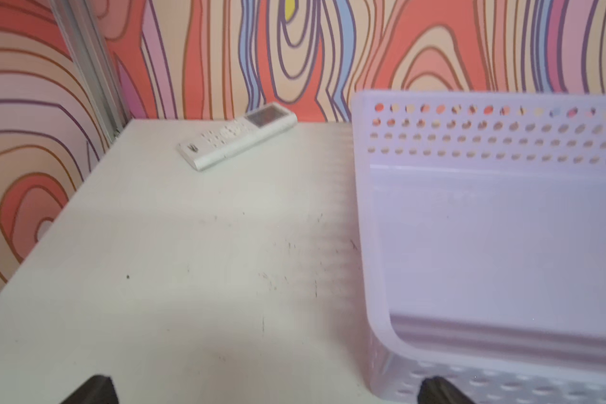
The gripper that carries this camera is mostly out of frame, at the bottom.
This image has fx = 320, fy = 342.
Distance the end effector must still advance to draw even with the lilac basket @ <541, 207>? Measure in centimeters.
About 21 cm, forward only.
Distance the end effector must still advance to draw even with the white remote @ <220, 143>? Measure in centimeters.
About 32 cm, forward only.
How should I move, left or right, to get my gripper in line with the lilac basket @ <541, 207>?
Right, judging by the image.
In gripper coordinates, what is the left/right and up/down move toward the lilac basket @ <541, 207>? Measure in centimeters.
You'd move 27 cm to the right and 5 cm down.
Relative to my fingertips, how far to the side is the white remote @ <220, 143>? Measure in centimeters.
Probably 5 cm to the left.
